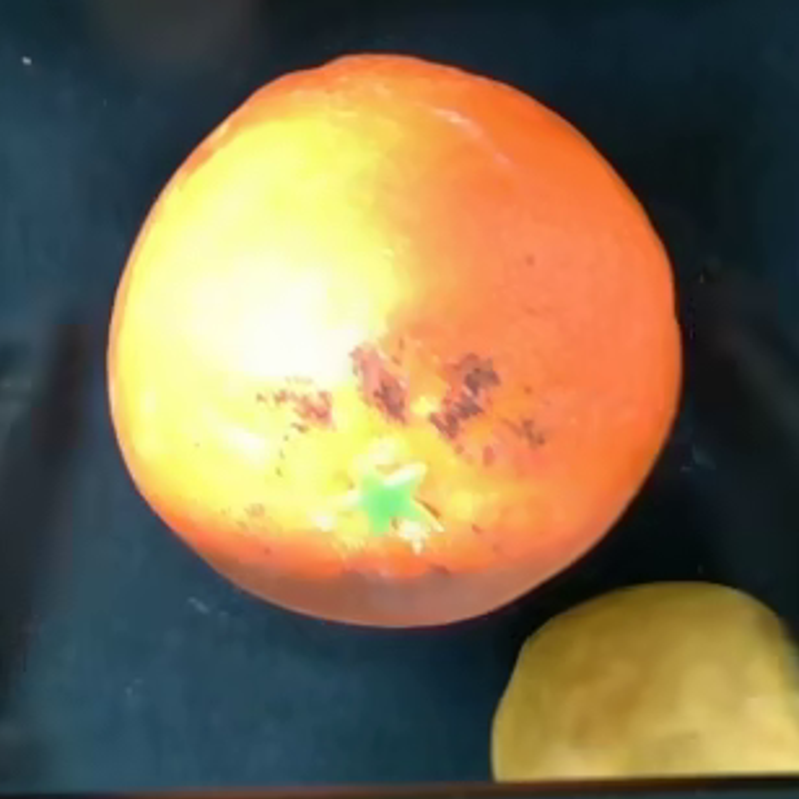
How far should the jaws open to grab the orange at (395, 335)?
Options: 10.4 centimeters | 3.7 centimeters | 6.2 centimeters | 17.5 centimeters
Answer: 6.2 centimeters
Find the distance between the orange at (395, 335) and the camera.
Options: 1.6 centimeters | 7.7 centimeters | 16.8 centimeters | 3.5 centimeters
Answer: 7.7 centimeters
